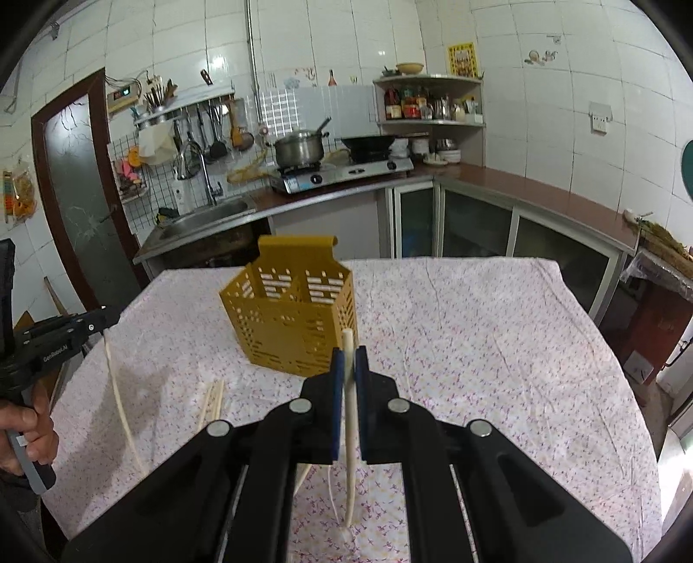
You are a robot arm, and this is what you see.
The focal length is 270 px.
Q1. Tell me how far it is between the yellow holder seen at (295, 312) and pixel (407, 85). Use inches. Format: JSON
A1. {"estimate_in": 73.8}

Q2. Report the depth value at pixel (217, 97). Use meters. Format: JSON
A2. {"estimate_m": 1.061}

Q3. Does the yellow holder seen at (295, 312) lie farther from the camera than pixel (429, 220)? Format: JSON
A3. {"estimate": false}

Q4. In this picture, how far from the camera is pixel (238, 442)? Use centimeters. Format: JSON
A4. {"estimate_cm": 6.1}

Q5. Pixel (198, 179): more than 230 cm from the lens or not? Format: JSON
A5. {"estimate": false}

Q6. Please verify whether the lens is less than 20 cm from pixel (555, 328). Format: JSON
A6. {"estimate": false}

